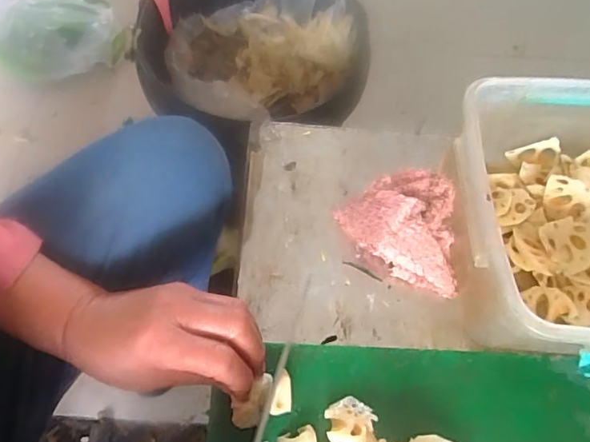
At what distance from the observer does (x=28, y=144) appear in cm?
93.1

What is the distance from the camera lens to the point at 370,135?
487mm

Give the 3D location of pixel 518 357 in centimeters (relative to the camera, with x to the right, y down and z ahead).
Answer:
(17.3, 10.5, 38.7)

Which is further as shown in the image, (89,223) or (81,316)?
(89,223)

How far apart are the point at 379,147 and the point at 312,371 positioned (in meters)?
0.230

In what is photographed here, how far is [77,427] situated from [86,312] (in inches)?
19.21

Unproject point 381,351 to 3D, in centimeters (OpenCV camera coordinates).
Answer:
(6.6, 10.0, 38.0)

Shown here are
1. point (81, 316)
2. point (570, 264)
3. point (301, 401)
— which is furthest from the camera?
point (570, 264)

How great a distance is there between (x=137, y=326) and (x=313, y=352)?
0.449 ft

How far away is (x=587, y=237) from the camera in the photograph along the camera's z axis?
15.91 inches

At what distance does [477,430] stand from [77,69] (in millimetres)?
919

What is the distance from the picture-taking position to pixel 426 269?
40.6 cm

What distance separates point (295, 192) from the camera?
17.74 inches

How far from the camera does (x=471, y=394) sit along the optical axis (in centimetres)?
37.5

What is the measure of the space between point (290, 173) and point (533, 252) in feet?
0.727

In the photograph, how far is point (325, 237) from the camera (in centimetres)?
43.3

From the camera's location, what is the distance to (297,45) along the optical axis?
686 millimetres

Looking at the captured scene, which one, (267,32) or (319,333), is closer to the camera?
(319,333)

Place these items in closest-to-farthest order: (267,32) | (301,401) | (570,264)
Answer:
(301,401) < (570,264) < (267,32)

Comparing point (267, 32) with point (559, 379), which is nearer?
point (559, 379)

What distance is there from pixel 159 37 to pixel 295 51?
0.641 feet

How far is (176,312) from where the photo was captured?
1.037 feet

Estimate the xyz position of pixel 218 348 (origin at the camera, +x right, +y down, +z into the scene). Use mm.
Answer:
(-49, 81, 310)
